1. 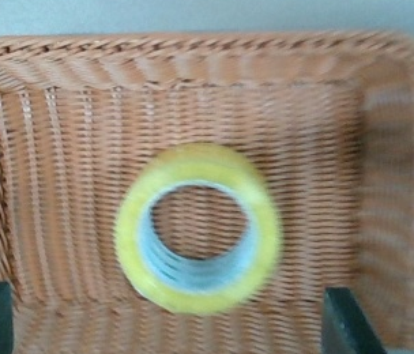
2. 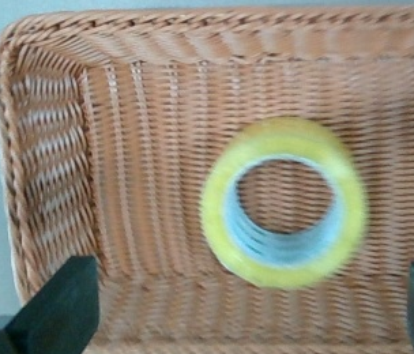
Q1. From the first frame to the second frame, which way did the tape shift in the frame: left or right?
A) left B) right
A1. B

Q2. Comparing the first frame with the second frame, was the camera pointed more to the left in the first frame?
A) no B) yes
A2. A

